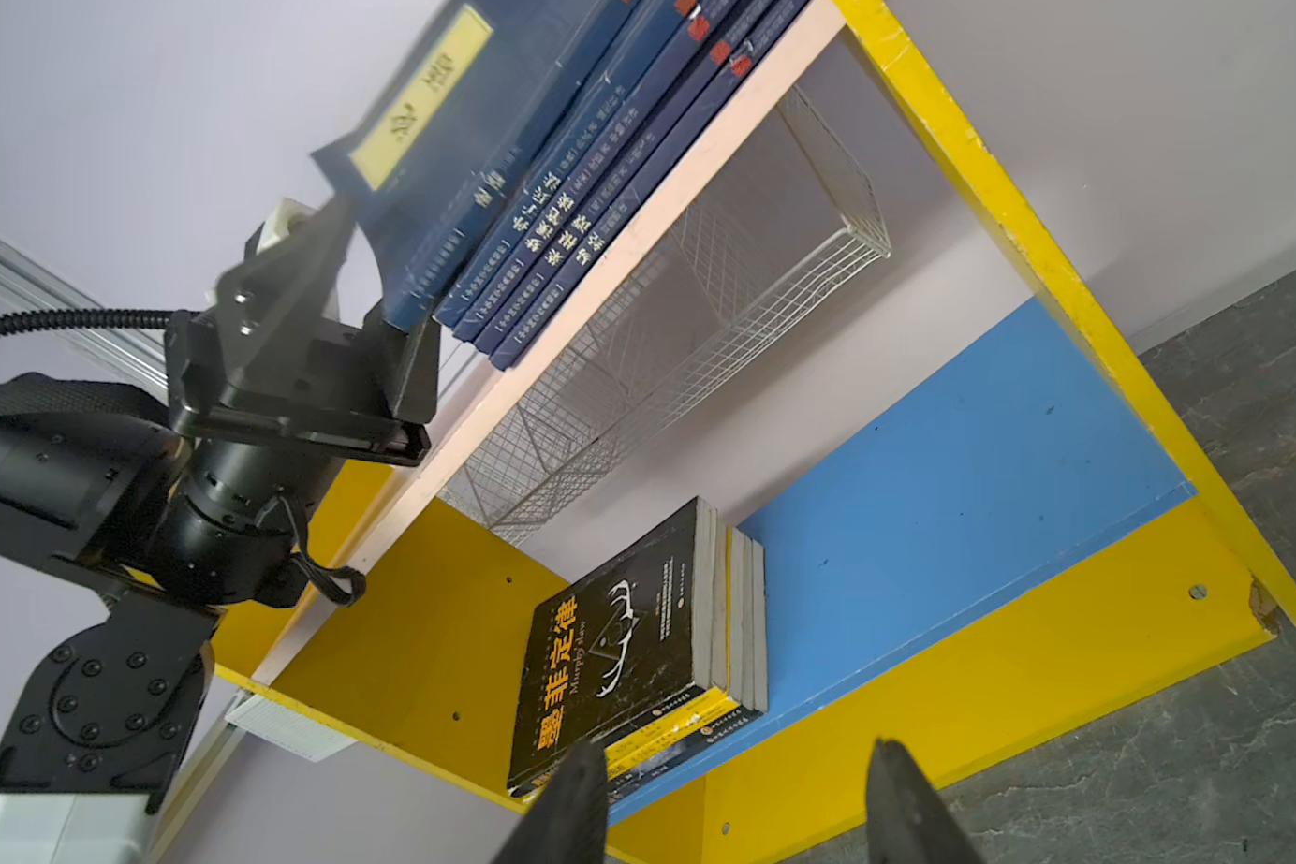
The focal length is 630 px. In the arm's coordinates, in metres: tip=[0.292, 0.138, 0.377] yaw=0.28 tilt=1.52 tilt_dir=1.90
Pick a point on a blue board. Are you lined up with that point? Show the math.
Blue board: pixel (1008, 470)
Where the gripper would land if lowered straight down: below the picture
Gap right in the picture ≈ 0.023 m
Gap up in the picture ≈ 0.261 m
Picture right, in the arm's axes = (cos(yaw), sin(yaw)) = (cos(0.28), sin(0.28)) = (0.961, 0.276)
Picture up, in the arm's axes = (-sin(yaw), cos(yaw)) = (-0.276, 0.961)
Move = gap right × picture right + gap up × picture up = 0.023 × (0.961, 0.276) + 0.261 × (-0.276, 0.961) = (-0.050, 0.257) m
New position = tip + move = (0.292, 0.138) + (-0.050, 0.257) = (0.242, 0.395) m
Distance to move = √((-0.050)² + 0.257²) = 0.262 m
Lined up (within 0.02 m)? 0.262 ≥ 0.02, so no
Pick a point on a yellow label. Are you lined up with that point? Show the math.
Yellow label: pixel (459, 45)
Where the gripper would land if lowered straight down: below the picture
Gap right in the picture ≈ -0.011 m
Gap up in the picture ≈ 0.215 m
Picture right, in the arm's axes = (cos(yaw), sin(yaw)) = (cos(0.28), sin(0.28)) = (0.961, 0.276)
Picture up, in the arm's axes = (-sin(yaw), cos(yaw)) = (-0.276, 0.961)
Move = gap right × picture right + gap up × picture up = -0.011 × (0.961, 0.276) + 0.215 × (-0.276, 0.961) = (-0.070, 0.204) m
New position = tip + move = (0.292, 0.138) + (-0.070, 0.204) = (0.222, 0.342) m
Distance to move = √((-0.070)² + 0.204²) = 0.216 m
Lined up (within 0.02 m)? 0.216 ≥ 0.02, so no
